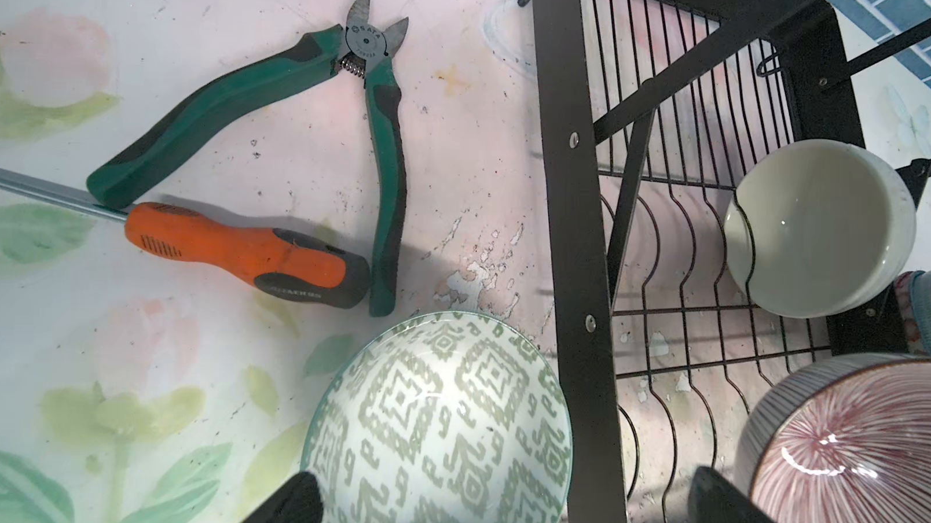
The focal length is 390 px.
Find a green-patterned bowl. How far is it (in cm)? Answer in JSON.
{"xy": [440, 441], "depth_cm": 21.3}
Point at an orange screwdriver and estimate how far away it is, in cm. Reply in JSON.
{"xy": [230, 245], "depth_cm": 17.5}
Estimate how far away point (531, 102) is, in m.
0.28
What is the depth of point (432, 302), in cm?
23.2
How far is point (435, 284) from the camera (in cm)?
23.4
